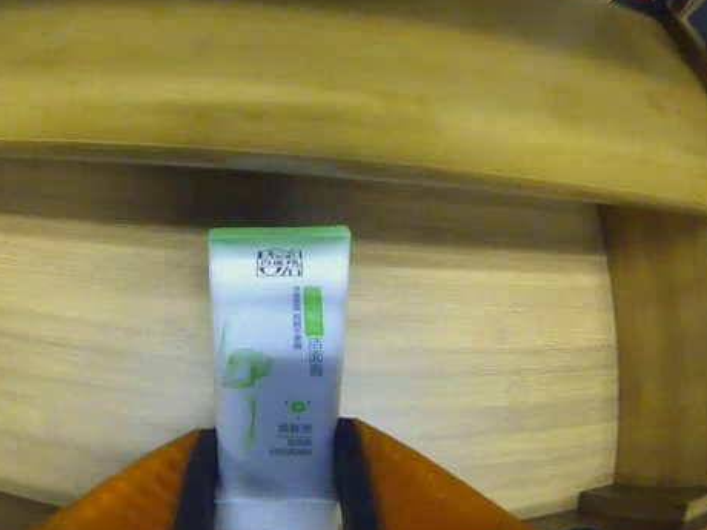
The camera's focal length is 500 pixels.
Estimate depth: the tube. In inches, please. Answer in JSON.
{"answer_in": 5.6}
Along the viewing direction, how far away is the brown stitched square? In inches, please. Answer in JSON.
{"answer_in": null}
